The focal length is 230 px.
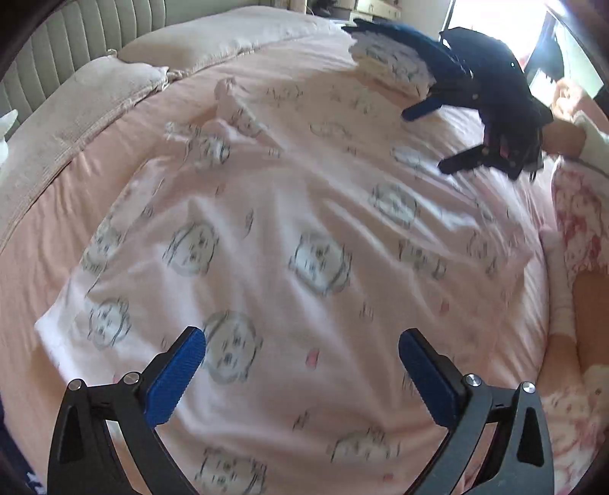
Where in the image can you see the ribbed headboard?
(76,41)

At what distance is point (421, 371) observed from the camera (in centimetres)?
8.0

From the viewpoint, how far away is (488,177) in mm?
251

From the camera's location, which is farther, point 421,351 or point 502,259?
point 502,259

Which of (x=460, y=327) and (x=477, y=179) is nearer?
(x=460, y=327)

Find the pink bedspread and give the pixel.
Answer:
[45, 266]

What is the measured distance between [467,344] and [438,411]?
0.130m

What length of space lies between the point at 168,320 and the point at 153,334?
1.8 centimetres

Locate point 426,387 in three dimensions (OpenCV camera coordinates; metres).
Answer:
(0.050, 0.053, 0.074)

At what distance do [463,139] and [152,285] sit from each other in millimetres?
460

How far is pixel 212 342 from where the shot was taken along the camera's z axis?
148mm

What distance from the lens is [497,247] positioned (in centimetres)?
19.6

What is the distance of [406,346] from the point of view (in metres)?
0.098

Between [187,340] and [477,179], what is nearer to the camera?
[187,340]

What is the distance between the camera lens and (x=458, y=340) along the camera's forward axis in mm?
154

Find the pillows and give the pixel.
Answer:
(99, 99)

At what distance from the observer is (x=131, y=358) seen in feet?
0.424

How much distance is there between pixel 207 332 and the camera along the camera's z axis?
151 mm

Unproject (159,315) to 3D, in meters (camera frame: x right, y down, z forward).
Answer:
(-0.109, 0.046, 0.150)

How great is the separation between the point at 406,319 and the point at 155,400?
165 mm
